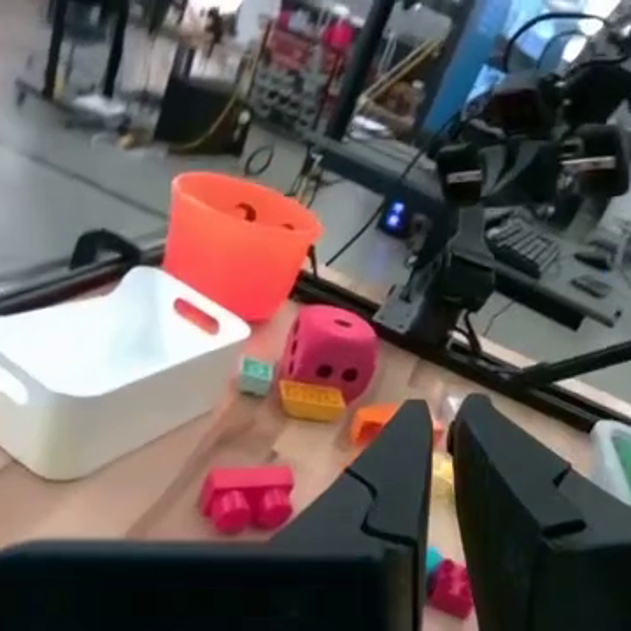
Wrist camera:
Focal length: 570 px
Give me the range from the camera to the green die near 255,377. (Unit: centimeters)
The green die near 255,377 lies at roughly 55.9 centimeters from the camera.

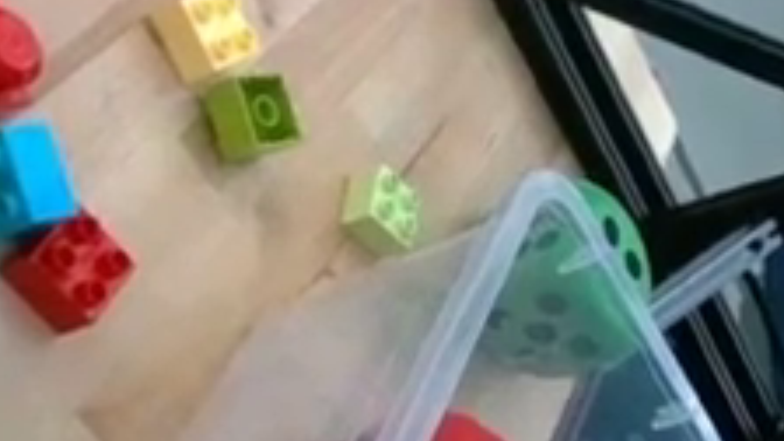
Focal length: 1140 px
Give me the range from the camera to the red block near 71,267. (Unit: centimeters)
The red block near 71,267 lies at roughly 38.2 centimeters from the camera.

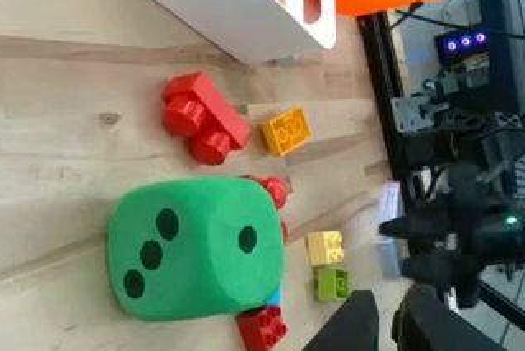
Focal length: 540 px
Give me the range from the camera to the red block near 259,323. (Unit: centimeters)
The red block near 259,323 lies at roughly 41.3 centimeters from the camera.

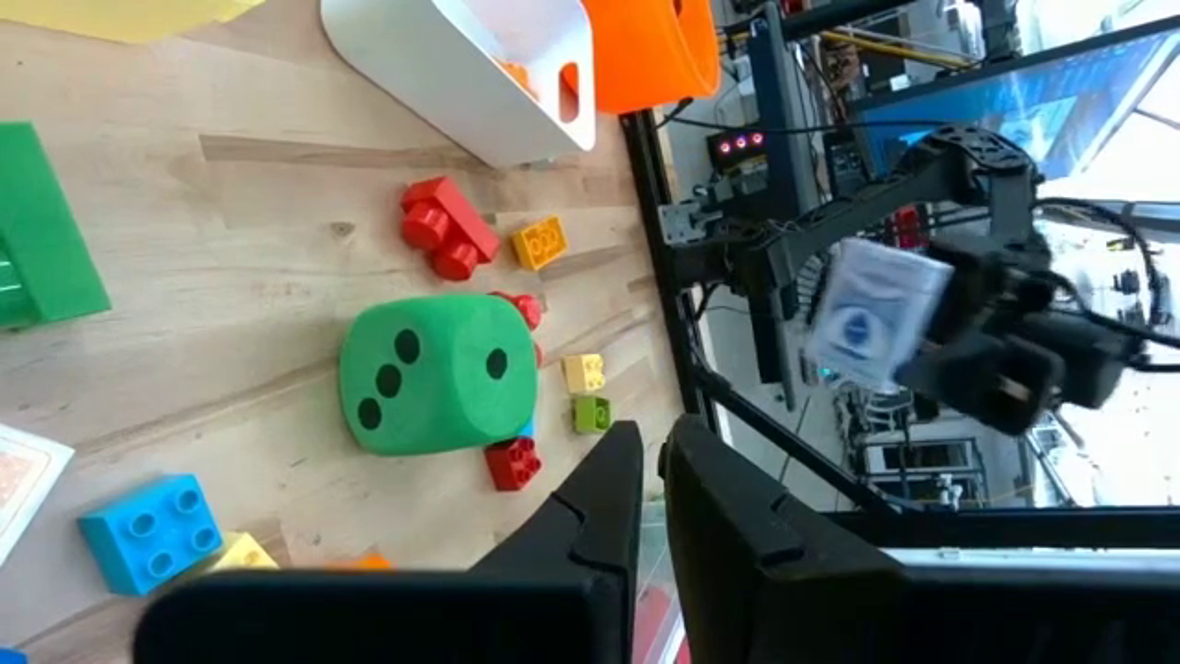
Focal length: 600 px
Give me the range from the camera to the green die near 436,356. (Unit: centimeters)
The green die near 436,356 lies at roughly 28.6 centimeters from the camera.

